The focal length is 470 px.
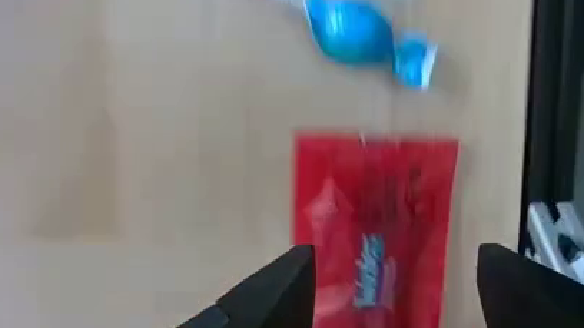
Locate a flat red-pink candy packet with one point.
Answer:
(372,284)

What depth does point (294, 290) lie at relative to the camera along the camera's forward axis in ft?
0.27

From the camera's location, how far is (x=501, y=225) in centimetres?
16.5

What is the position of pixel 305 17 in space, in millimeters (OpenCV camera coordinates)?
(5, -46, 151)

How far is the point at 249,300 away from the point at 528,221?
0.13 m

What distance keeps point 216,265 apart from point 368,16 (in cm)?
9.5

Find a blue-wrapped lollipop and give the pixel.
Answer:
[365, 30]

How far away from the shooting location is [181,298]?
0.528 feet

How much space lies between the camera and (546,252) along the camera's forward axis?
161 mm

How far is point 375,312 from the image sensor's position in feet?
0.54

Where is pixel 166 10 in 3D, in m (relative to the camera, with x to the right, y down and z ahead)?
(-0.037, -0.046, 0.148)

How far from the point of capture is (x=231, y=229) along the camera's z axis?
0.16m

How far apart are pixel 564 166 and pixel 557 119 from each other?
19 millimetres

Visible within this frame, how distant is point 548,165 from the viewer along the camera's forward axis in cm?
16.6

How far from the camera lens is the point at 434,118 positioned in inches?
6.28
